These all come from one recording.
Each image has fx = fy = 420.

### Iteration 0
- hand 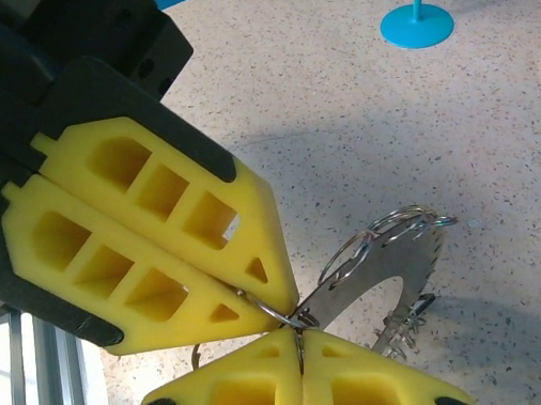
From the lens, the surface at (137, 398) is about 281 mm away.
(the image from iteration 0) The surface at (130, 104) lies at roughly 89 mm from the camera.

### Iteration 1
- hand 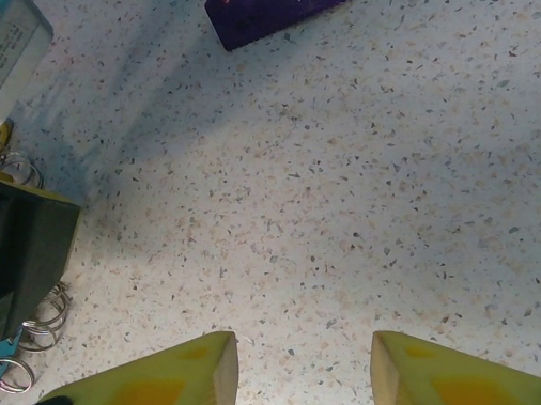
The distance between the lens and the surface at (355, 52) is 186 mm.
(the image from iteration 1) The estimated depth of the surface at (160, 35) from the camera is 227 mm.
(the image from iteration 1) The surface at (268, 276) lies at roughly 186 mm from the camera.

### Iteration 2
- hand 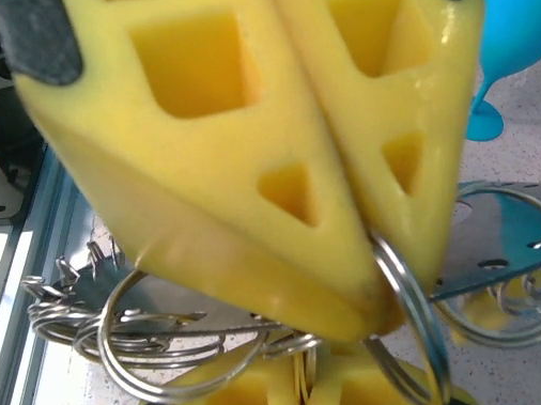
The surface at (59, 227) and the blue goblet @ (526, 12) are 421 mm apart.
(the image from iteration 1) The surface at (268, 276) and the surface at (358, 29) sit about 119 mm from each other.
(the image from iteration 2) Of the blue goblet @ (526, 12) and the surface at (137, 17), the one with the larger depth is the blue goblet @ (526, 12).
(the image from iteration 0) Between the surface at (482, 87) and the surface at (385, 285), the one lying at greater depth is the surface at (482, 87).
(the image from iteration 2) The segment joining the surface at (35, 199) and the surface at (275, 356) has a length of 362 mm.
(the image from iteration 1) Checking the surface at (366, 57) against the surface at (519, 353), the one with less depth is the surface at (519, 353).
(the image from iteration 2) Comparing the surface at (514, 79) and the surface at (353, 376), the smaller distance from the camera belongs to the surface at (353, 376).
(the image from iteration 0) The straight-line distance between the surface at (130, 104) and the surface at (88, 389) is 272 mm.
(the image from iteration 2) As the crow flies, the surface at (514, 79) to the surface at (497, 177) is 180 mm.
